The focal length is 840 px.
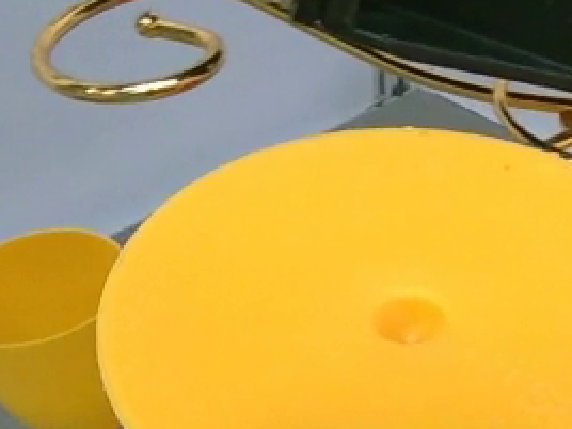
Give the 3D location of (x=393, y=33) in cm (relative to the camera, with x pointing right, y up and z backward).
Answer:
(2.0, 3.2, -15.4)

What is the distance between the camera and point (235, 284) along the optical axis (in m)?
0.105

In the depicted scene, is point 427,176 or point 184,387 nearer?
point 184,387

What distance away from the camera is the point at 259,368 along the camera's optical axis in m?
0.096

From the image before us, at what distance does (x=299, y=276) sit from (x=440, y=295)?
0.058ft

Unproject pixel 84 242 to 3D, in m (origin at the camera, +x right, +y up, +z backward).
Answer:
(-0.099, -0.015, -0.437)

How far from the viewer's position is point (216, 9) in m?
0.771

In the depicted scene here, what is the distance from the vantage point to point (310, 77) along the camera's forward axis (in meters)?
0.863

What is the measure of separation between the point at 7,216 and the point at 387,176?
25.69 inches

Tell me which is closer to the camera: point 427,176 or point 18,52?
point 427,176

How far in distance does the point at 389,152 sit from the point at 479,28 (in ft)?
0.164

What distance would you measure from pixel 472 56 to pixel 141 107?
0.625 m

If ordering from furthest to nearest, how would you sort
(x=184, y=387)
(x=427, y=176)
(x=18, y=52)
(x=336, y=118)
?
(x=336, y=118)
(x=18, y=52)
(x=427, y=176)
(x=184, y=387)

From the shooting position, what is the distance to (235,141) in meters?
0.838

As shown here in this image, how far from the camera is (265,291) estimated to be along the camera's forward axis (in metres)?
0.104

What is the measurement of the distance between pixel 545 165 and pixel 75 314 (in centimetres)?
37.8

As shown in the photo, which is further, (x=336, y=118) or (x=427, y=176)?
(x=336, y=118)

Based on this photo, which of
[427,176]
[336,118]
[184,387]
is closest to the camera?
[184,387]

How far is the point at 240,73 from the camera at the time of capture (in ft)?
2.659

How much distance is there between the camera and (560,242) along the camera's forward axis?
0.108 m

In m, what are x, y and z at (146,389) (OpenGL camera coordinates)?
(-0.015, -0.019, -0.094)

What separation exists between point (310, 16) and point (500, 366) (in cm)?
7.7

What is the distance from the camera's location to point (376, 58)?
0.558ft
